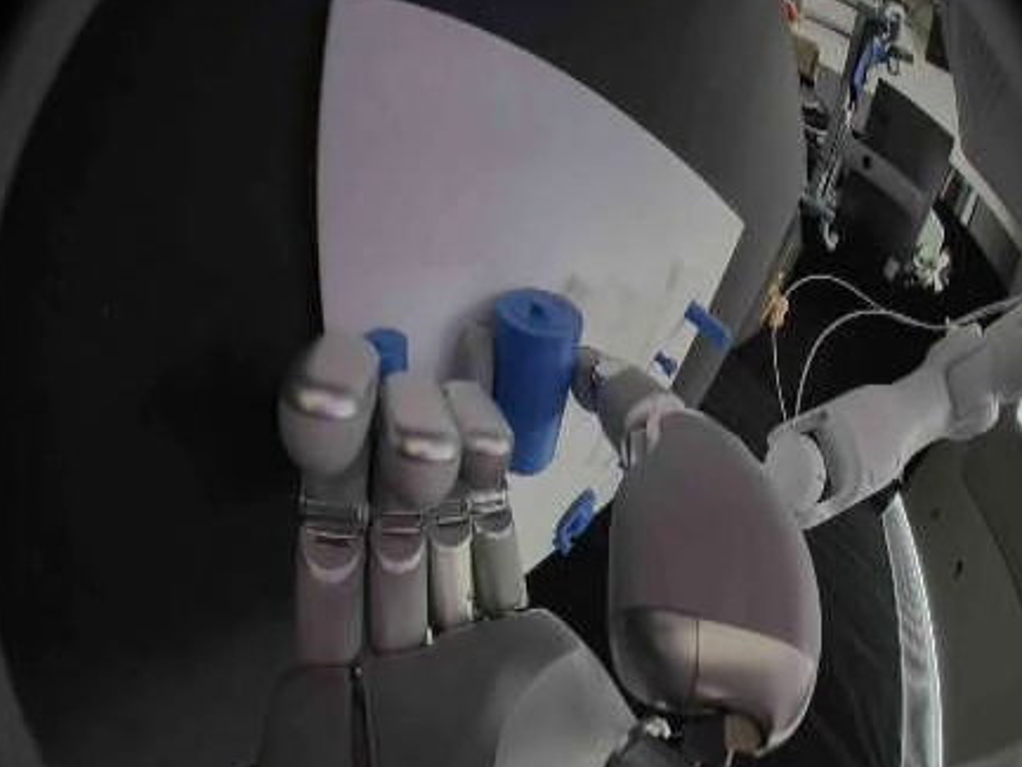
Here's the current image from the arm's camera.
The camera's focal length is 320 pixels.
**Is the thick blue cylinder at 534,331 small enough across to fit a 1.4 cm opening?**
no

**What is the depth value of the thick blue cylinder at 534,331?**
10.6 cm

